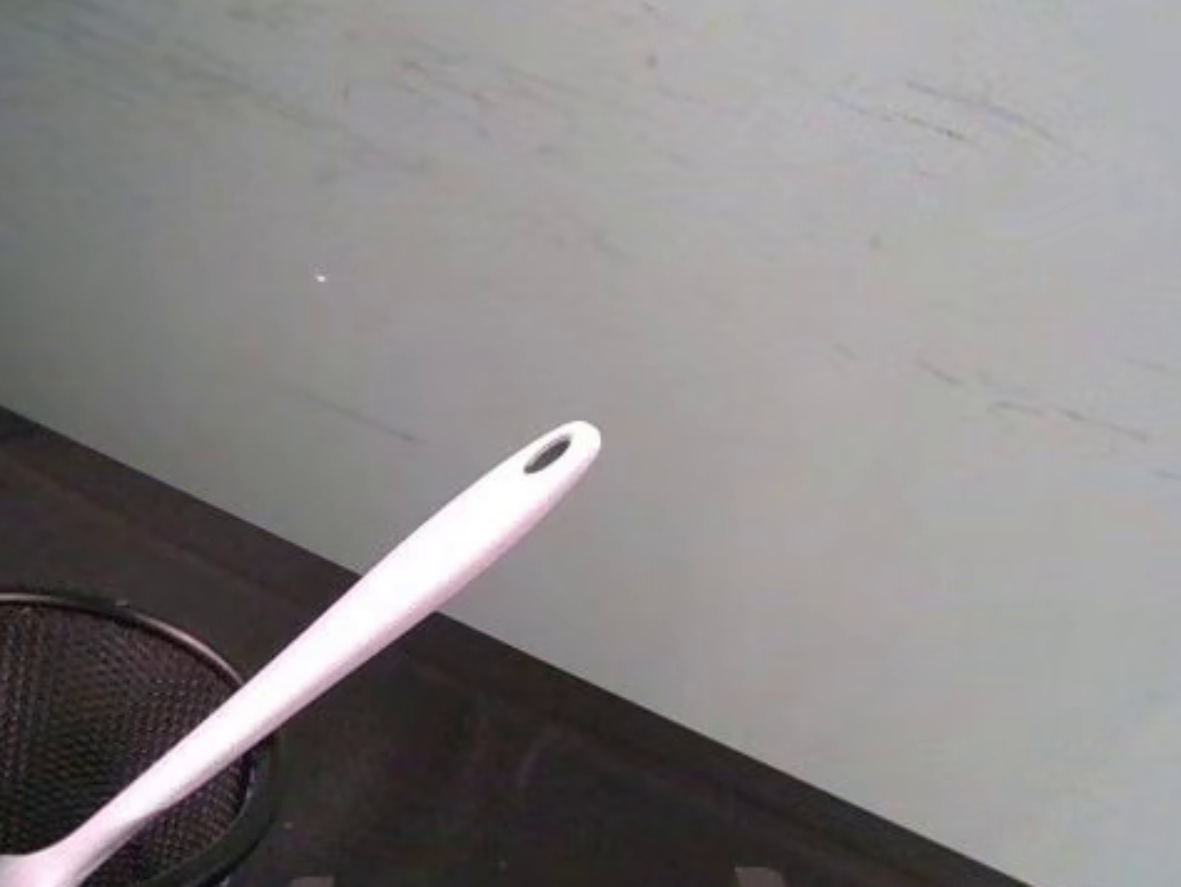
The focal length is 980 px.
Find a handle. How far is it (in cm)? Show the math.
Pixel: (454, 546)
Edge pixels: (70, 866), (594, 429)
Apparent size = √((594 - 70)² + (866 - 429)²) = 682 px
Actual size ≈ 13.6 cm
Distance from the camera = focal length · actual size / apparent size = 980 · 13.6 / 682 = 19.5 cm
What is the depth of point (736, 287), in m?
0.643
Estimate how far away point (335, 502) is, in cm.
79.5
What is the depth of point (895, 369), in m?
0.633
